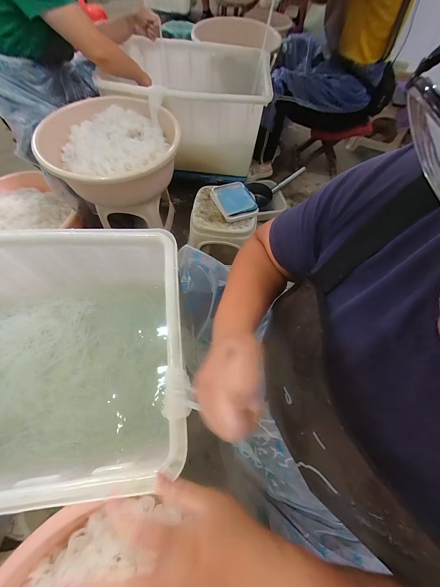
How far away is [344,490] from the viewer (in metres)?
0.214

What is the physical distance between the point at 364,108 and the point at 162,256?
1229 millimetres

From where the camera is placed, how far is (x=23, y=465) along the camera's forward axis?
0.498m

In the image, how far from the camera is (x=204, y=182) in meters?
1.188

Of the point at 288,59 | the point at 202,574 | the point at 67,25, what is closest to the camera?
the point at 202,574

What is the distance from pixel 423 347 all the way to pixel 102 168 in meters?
0.923

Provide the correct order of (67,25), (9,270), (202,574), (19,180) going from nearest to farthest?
1. (202,574)
2. (9,270)
3. (67,25)
4. (19,180)

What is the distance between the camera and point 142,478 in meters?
0.336

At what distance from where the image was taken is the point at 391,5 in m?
0.769

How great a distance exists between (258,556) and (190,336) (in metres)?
0.386

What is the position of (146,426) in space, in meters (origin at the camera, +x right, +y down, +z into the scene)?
(-0.176, 0.320, 0.546)

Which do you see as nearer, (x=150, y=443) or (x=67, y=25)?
(x=150, y=443)

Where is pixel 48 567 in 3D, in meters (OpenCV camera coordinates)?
(-0.263, 0.420, 0.348)

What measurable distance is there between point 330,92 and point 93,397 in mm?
1395

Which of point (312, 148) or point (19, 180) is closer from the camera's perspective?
point (19, 180)

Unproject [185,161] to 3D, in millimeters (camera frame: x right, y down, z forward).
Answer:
(-177, -678, 1161)

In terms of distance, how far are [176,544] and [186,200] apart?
4.197 feet

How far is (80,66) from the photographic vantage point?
0.945 metres

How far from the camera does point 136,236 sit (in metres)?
0.528

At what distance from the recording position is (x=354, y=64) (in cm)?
86.9

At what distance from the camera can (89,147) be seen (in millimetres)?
792

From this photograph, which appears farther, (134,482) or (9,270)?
(9,270)

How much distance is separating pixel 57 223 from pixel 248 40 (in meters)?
1.517
